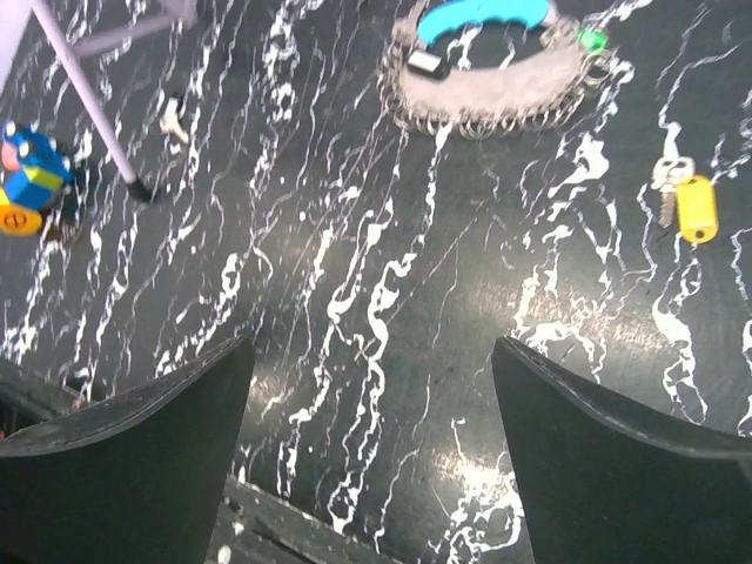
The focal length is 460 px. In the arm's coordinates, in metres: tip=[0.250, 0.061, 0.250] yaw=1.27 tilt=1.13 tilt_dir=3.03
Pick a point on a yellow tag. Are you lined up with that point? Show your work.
Yellow tag: at (696, 193)
Going straight down, the gripper lands at: (485, 376)
Error right in the picture ~ 0.159 m
Error up in the picture ~ 0.127 m
Picture right, in the arm's axes = (cos(yaw), sin(yaw)) = (cos(1.27), sin(1.27)) = (0.296, 0.955)
Picture up, in the arm's axes = (-sin(yaw), cos(yaw)) = (-0.955, 0.296)
Move = error right * picture right + error up * picture up = 0.159 * (0.296, 0.955) + 0.127 * (-0.955, 0.296) = (-0.074, 0.189) m
New position = tip + move = (0.250, 0.061) + (-0.074, 0.189) = (0.176, 0.250) m
Length of the move = sqrt((-0.074)**2 + 0.189**2) = 0.203 m
Lined up (within 0.02 m)? 0.203 >= 0.02, so no
